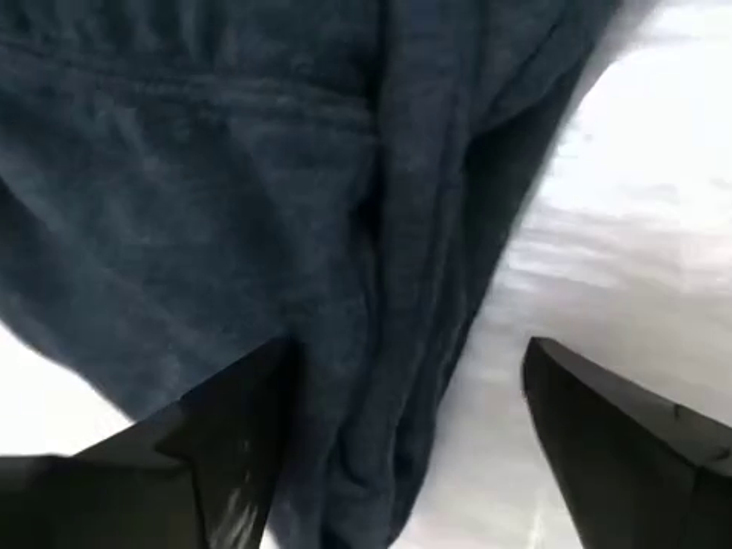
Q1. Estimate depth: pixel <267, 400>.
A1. 0.091 m

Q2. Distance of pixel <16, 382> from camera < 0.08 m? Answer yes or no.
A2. no

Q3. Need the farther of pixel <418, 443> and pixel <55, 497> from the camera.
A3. pixel <418, 443>

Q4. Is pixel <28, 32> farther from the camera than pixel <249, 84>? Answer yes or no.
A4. yes

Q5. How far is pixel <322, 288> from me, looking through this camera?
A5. 0.111 m

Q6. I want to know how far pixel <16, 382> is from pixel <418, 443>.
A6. 0.176 m

